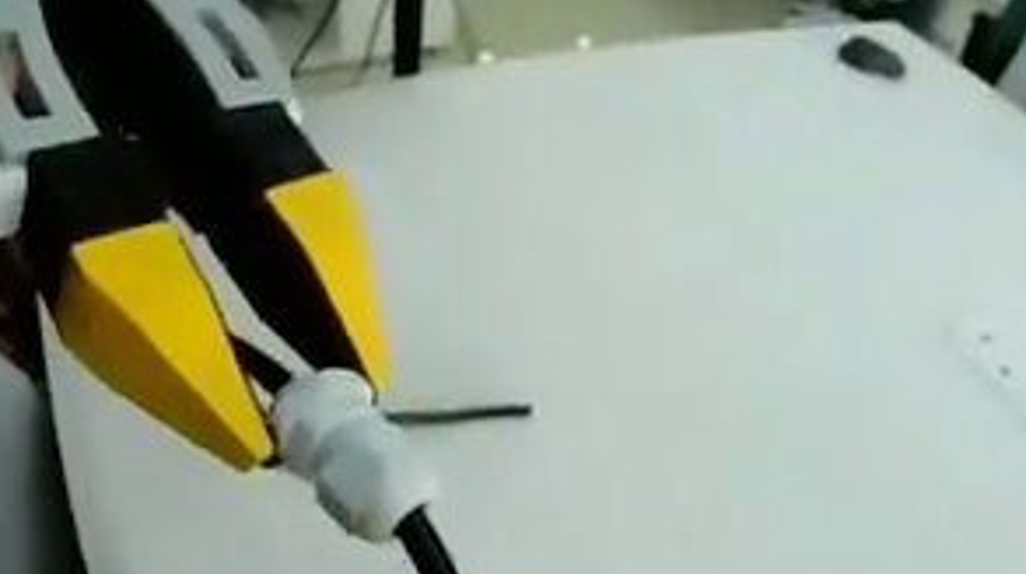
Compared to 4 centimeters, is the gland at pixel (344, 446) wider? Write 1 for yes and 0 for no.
0
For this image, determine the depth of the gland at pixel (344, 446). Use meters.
~0.11 meters
